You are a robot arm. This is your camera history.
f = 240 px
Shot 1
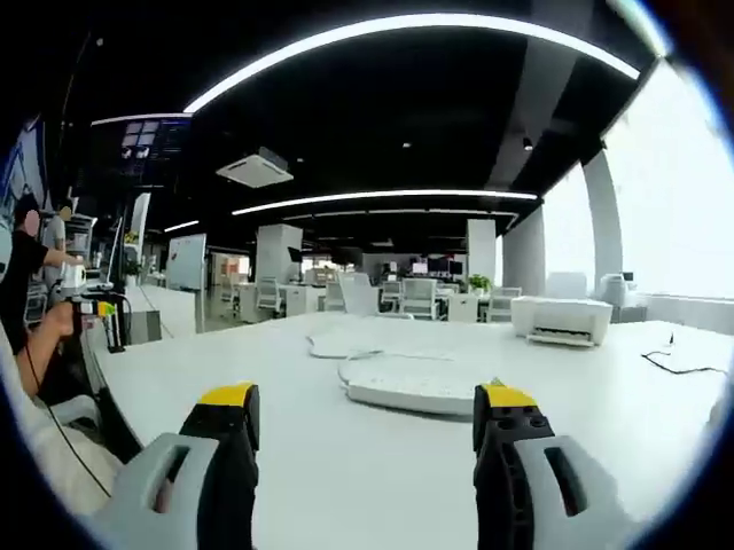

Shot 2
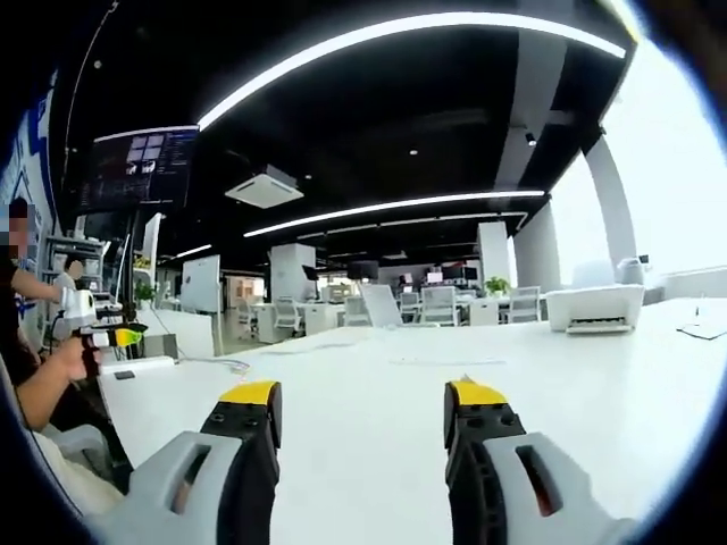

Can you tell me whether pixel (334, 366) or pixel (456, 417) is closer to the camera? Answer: pixel (456, 417)
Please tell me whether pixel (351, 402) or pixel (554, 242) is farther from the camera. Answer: pixel (554, 242)
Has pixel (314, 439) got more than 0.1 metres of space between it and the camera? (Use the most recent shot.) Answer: yes
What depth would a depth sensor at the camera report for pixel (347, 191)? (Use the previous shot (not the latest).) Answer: 4.40 metres
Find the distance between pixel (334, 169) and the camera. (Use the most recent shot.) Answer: 3.27 metres
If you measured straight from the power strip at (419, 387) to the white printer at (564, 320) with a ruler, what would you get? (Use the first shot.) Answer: 0.70 metres
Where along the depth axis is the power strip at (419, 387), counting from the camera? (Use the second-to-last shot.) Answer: 0.35 metres
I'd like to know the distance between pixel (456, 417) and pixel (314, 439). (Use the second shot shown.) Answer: 0.24 metres
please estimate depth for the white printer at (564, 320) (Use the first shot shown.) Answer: 0.64 metres
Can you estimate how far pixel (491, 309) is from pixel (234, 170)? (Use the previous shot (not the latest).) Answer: 4.16 metres
